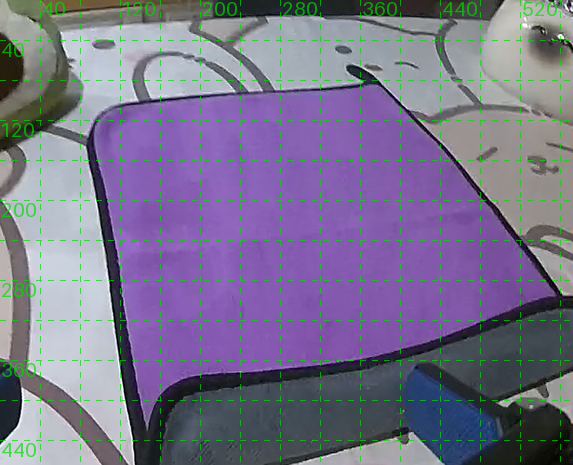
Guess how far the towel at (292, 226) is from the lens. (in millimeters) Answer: 392
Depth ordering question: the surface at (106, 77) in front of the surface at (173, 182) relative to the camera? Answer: No.
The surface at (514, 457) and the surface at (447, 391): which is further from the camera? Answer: surface at (447, 391)
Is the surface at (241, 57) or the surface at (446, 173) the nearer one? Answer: surface at (446, 173)
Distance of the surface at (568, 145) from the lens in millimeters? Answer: 544
